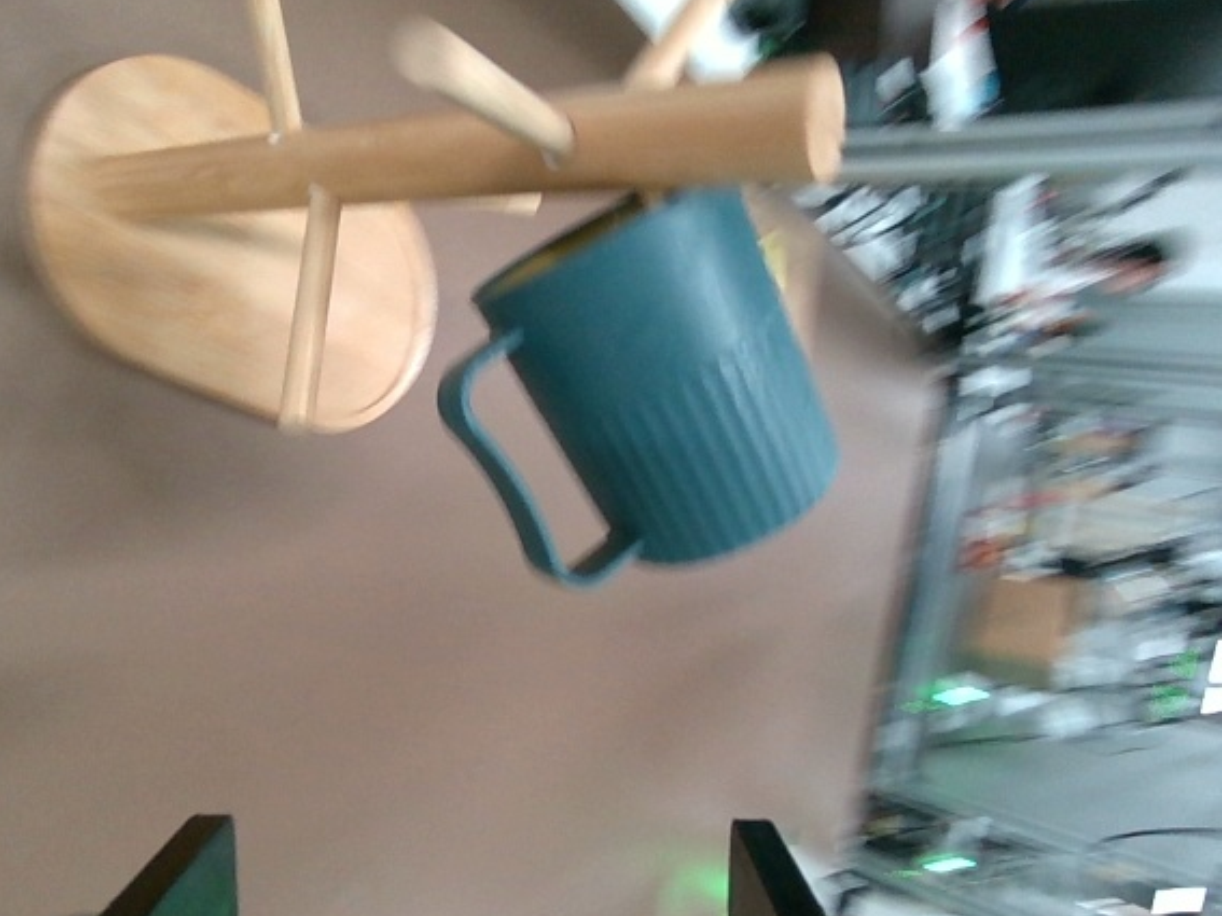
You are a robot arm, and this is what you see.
### If y increases upward from the bottom of the image, is the y of the handle seen at (621, 546) minus the y of the cup seen at (645, 337) positive or negative? Format: JSON
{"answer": "negative"}

### If the picture were mirrored top-to-bottom, would the handle seen at (621, 546) then sit nearer the top edge than the cup seen at (645, 337)? Format: JSON
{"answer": "yes"}

